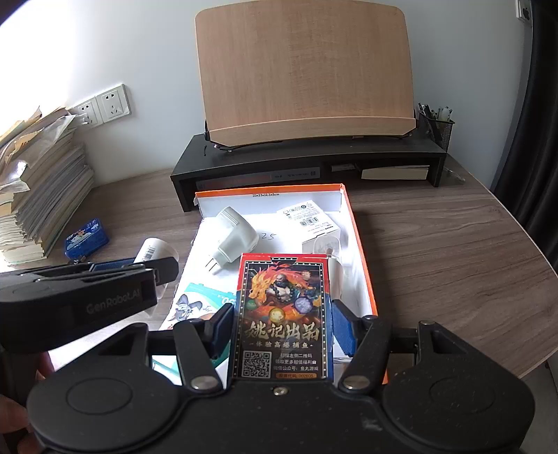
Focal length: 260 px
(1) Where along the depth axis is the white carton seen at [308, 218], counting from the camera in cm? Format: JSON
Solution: {"estimate_cm": 35.3}
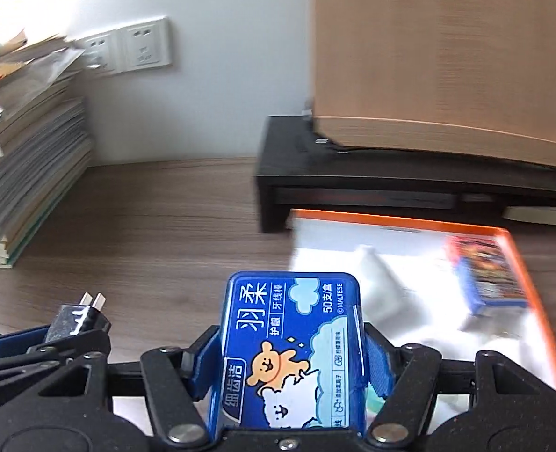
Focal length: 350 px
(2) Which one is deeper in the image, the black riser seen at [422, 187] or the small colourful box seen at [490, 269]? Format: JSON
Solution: {"estimate": "black riser"}
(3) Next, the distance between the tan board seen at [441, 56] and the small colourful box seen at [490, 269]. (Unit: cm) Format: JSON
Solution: {"estimate_cm": 26.0}
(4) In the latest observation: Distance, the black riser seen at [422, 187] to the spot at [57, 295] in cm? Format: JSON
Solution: {"estimate_cm": 42.9}
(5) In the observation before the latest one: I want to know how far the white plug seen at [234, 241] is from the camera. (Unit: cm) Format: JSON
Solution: {"estimate_cm": 31.8}
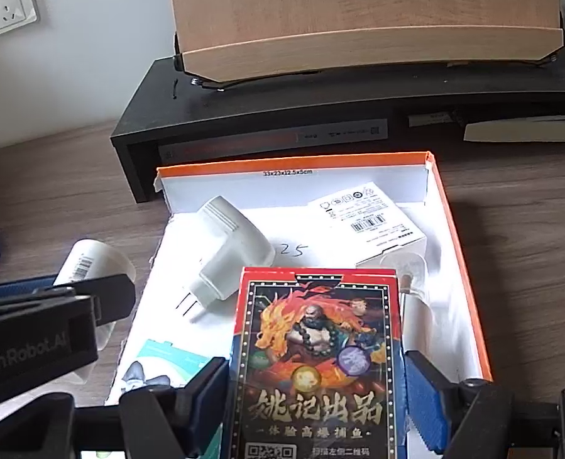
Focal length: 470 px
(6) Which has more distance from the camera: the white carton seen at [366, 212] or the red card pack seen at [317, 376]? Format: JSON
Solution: {"estimate": "white carton"}
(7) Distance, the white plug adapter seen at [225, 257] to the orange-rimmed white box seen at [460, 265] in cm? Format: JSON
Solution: {"estimate_cm": 15.1}
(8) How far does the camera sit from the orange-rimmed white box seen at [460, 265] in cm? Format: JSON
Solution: {"estimate_cm": 26.7}
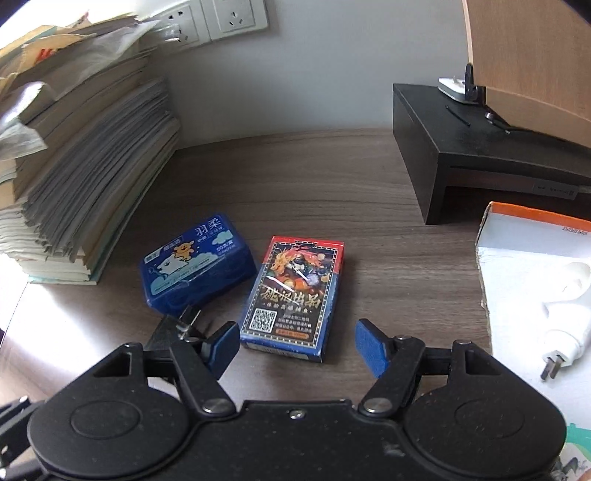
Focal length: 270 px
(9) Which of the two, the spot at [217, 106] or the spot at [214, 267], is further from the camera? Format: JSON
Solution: {"estimate": "spot at [217, 106]"}
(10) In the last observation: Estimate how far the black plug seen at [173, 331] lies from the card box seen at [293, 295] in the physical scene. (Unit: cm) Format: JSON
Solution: {"estimate_cm": 9.0}
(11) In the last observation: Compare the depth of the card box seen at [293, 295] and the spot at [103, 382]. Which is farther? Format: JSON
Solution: {"estimate": "card box seen at [293, 295]"}
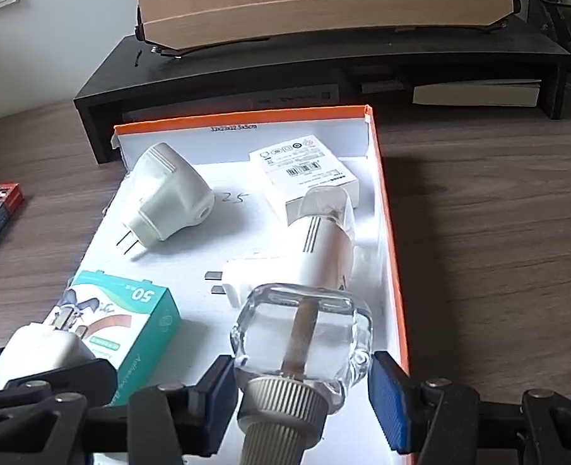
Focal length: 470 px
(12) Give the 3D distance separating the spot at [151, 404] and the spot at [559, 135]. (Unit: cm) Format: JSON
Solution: {"estimate_cm": 46.4}
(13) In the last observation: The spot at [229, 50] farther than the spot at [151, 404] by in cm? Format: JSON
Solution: {"estimate_cm": 35.7}
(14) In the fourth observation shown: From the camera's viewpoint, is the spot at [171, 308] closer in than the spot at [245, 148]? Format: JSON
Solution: {"estimate": true}
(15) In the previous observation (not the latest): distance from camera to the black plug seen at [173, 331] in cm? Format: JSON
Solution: {"estimate_cm": 17.9}
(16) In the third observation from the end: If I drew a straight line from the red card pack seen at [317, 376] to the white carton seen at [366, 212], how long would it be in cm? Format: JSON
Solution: {"estimate_cm": 22.5}
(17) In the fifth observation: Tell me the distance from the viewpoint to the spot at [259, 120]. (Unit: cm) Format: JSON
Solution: {"estimate_cm": 39.2}
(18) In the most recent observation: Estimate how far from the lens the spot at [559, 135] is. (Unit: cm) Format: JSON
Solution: {"estimate_cm": 41.2}
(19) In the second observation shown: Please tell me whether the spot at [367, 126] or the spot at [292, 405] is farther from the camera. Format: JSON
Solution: {"estimate": "spot at [367, 126]"}
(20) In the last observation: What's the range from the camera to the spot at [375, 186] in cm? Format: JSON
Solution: {"estimate_cm": 33.0}
